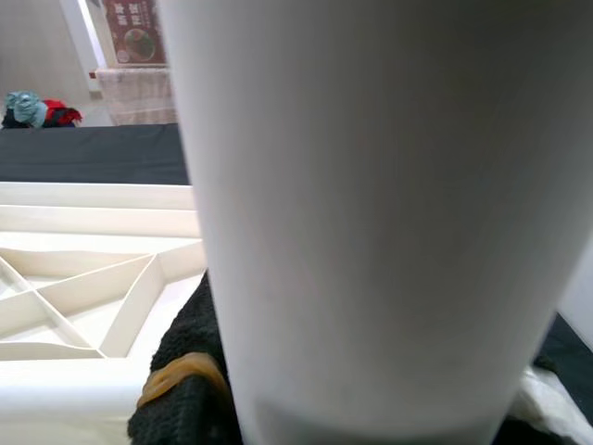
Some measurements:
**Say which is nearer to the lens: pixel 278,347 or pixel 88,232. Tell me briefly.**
Pixel 278,347 is closer to the camera.

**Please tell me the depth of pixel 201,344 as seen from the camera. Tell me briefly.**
Its depth is about 6.9 centimeters.

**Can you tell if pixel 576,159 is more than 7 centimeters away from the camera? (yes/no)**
No.

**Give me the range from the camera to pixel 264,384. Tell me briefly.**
Pixel 264,384 sits about 6.4 centimeters away.

